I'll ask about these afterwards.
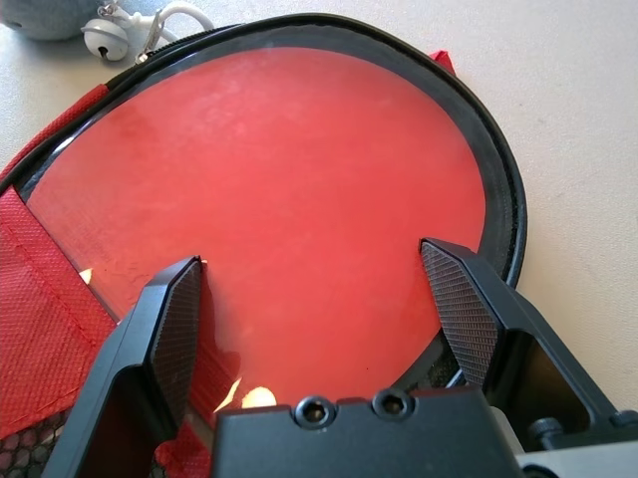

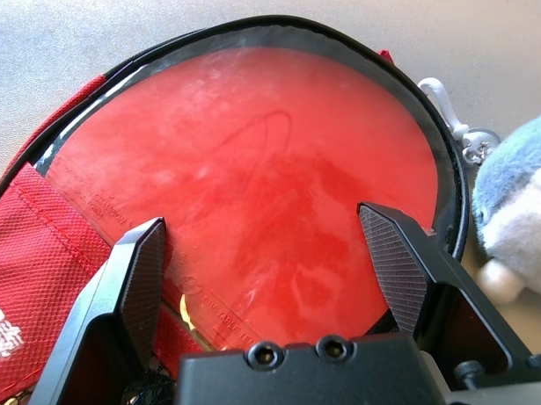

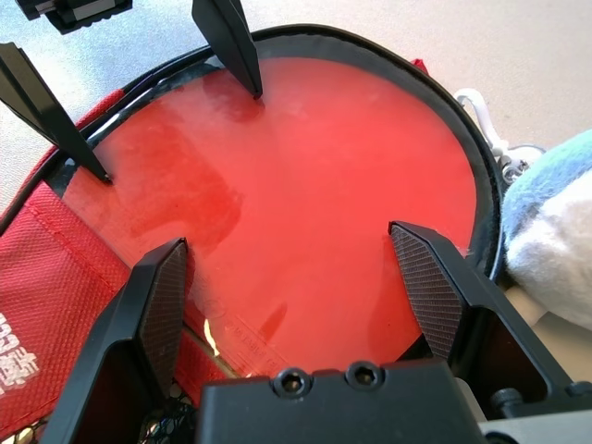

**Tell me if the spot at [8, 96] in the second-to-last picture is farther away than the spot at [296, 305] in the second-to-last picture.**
Yes.

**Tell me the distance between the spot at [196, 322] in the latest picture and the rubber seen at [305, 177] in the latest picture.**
The distance separating the spot at [196, 322] in the latest picture and the rubber seen at [305, 177] in the latest picture is roughly 6.4cm.

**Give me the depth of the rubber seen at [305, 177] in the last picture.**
The camera is separated from the rubber seen at [305, 177] in the last picture by 13.7cm.

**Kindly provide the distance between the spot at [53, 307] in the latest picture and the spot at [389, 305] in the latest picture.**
The 3D distance between the spot at [53, 307] in the latest picture and the spot at [389, 305] in the latest picture comes to 10.7cm.

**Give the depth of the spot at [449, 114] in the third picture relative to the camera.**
The z-distance from the camera to the spot at [449, 114] in the third picture is 15.3cm.

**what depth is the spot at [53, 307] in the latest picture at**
The photo places the spot at [53, 307] in the latest picture at a depth of 11.5cm.

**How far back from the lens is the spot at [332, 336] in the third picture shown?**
The spot at [332, 336] in the third picture shown lies at roughly 11.2cm from the camera.

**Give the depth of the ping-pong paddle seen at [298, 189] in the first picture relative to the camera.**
The distance between the camera and the ping-pong paddle seen at [298, 189] in the first picture comes out to 13.4cm.

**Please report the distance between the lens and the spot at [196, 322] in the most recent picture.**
Looking through the camera, the spot at [196, 322] in the most recent picture is about 11.2cm away.

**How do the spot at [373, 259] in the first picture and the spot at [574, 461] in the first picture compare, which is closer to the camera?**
The nearer to the camera, of the spot at [373, 259] in the first picture and the spot at [574, 461] in the first picture, is the spot at [574, 461] in the first picture.

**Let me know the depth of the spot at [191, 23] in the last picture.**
The photo places the spot at [191, 23] in the last picture at a depth of 21.0cm.

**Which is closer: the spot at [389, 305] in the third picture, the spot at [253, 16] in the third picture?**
When the spot at [389, 305] in the third picture and the spot at [253, 16] in the third picture are compared by distance to the camera, the closer is the spot at [389, 305] in the third picture.

